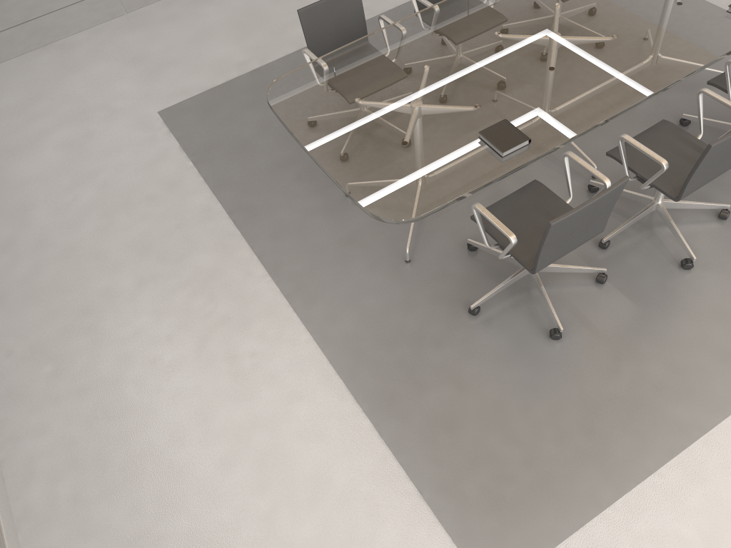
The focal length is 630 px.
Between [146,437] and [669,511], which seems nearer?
[669,511]

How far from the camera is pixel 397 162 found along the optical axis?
2.92 meters

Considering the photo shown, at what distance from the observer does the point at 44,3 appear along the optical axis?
515 cm

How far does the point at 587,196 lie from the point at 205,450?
247 cm

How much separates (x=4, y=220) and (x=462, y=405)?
10.3 ft

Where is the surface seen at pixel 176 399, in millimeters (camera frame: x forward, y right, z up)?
(3105, -926, -618)

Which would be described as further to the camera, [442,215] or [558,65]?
[442,215]

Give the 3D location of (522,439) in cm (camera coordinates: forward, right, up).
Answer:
(278, 69, -73)

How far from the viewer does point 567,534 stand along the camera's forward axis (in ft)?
8.28

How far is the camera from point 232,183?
13.2ft

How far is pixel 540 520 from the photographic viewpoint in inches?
101

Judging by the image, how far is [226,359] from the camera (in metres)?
3.22

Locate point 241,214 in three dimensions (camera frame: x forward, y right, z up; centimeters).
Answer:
(384, -75, 36)

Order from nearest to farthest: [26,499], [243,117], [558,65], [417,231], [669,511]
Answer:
[669,511] → [26,499] → [558,65] → [417,231] → [243,117]

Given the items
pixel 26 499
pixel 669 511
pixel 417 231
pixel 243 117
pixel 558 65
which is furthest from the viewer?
pixel 243 117

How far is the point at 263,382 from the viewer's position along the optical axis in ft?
10.2

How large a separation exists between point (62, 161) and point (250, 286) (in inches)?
74.4

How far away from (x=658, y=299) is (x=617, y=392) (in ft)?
1.93

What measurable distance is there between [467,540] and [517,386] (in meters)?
0.74

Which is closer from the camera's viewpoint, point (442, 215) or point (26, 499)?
point (26, 499)

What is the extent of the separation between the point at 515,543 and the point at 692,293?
1548 mm

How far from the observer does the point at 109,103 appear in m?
4.73

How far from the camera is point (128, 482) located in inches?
113
